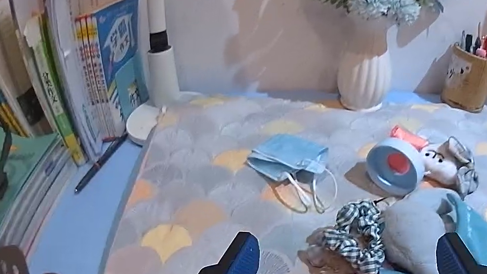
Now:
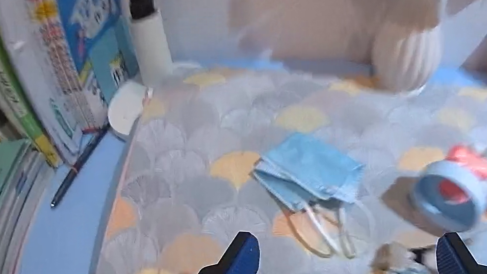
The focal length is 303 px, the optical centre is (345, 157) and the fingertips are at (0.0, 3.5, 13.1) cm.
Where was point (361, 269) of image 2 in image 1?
[330, 220]
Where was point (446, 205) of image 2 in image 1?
[395, 176]
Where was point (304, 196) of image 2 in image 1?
[285, 170]
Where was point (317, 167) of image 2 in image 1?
[294, 151]
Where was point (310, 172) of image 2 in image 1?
[290, 154]
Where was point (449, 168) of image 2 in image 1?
[391, 142]
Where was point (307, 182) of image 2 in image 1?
[287, 160]
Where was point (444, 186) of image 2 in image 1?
[391, 161]
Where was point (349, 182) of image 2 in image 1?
[318, 160]
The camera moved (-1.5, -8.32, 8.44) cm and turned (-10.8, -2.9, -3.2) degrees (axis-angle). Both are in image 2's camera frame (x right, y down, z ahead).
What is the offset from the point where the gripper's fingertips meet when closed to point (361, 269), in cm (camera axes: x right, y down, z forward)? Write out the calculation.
Same point in image 1: (330, 220)
Lens distortion: small
With the camera's turn undone = (330, 220) rotated by (10.8, 2.9, 3.2) degrees = (344, 161)
Parallax in y = 161 − 269 = -108 px
Pixels from centre = 161 − 157 = 4 px
Depth = (focal length × move down − pixels from centre × move ahead) / parallax = (303 × (-8.32) − 4 × 8.44) / (-108) = (-2520.96 − 33.76) / (-108) = -2554.72 / (-108) = 23.7 cm
Right of the camera ≈ 1.3 cm
Down from the camera ≈ 9.2 cm
From the fingertips = (right, down, depth) − fingertips = (1.3, 9.2, 23.7) − (0.0, 3.5, 13.1) = (1.3, 5.7, 10.6) cm
Between the fingers? no
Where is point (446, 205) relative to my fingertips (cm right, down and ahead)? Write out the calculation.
Same point in image 1: (395, 176)
Lens distortion: small
With the camera's turn undone = (395, 176) rotated by (10.8, 2.9, 3.2) degrees = (412, 122)
Parallax in y = 122 − 205 = -83 px
Pixels from centre = 122 − 157 = -35 px
Depth = (focal length × move down − pixels from centre × move ahead) / parallax = (303 × (-8.32) − (-35) × 8.44) / (-83) = (-2520.96 − (-295.4)) / (-83) = -2225.56 / (-83) = 26.8 cm
Right of the camera ≈ 9.4 cm
Down from the camera ≈ 4.4 cm
From the fingertips = (right, down, depth) − fingertips = (9.4, 4.4, 26.8) − (0.0, 3.5, 13.1) = (9.4, 0.9, 13.7) cm
Between the fingers? no
